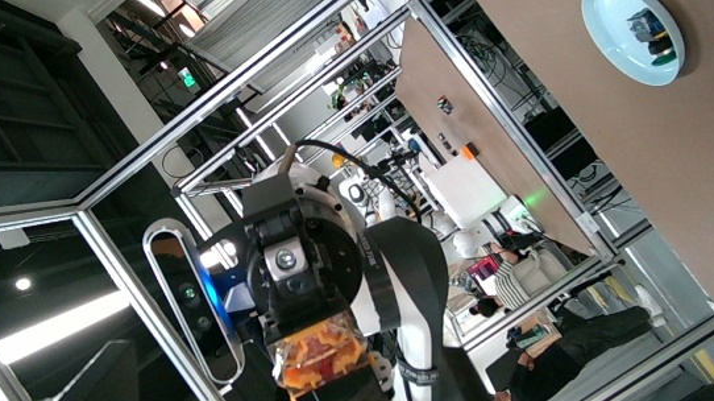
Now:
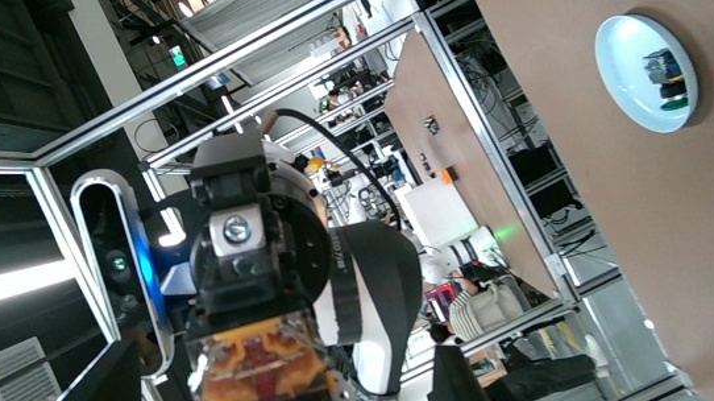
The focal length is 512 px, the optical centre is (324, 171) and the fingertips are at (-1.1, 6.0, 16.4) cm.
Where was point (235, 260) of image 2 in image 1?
[287, 282]
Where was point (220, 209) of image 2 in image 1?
[270, 244]
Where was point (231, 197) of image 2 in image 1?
[276, 234]
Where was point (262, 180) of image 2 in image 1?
[297, 216]
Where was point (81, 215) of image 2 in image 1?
[153, 259]
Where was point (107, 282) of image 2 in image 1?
[183, 310]
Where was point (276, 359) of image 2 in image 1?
[330, 348]
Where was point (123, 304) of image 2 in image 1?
[198, 325]
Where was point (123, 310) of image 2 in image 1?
[199, 331]
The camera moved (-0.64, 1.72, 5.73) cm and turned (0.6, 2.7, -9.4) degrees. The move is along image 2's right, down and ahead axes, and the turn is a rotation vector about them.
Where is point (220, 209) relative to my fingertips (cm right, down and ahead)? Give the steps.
Same point in image 1: (270, 244)
Lens distortion: small
Corrected for the turn = (270, 244) rotated by (-0.6, -2.7, 9.4) degrees = (234, 238)
Disparity in y = 238 - 209 = 29 px
Pixels from centre = 238 - 171 = 67 px
Depth = (focal length · move down - pixels from centre · move ahead) / disparity = (512 · 1.72 - 67 · 5.73) / 29 = (880.64 - 383.91) / 29 = 496.73 / 29 = 17.1 cm
Right of the camera = (x - centre x) · depth / focal length = (220 - 324) · 17.1 / 512 = -3.5 cm
Down from the camera = (y - centre y) · depth / focal length = (209 - 171) · 17.1 / 512 = 1.3 cm
From the fingertips = (right, down, depth) - fingertips = (-3.5, 1.3, 17.1) - (-1.1, 6.0, 16.4) = (-2.4, -4.7, 0.7) cm
Would the fingertips close on that exact spot? no
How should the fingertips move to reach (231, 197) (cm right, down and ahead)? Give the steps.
Same point in image 1: (276, 234)
Lens distortion: small
Corrected for the turn = (276, 234) rotated by (-0.6, -2.7, 9.4) degrees = (241, 229)
Disparity in y = 229 - 197 = 32 px
Pixels from centre = 229 - 171 = 58 px
Depth = (focal length · move down - pixels from centre · move ahead) / disparity = (512 · 1.72 - 58 · 5.73) / 32 = (880.64 - 332.34) / 32 = 548.3 / 32 = 17.1 cm
Right of the camera = (x - centre x) · depth / focal length = (231 - 324) · 17.1 / 512 = -3.1 cm
Down from the camera = (y - centre y) · depth / focal length = (197 - 171) · 17.1 / 512 = 0.9 cm
From the fingertips = (right, down, depth) - fingertips = (-3.1, 0.9, 17.1) - (-1.1, 6.0, 16.4) = (-2.0, -5.1, 0.7) cm
Would the fingertips close on that exact spot? no
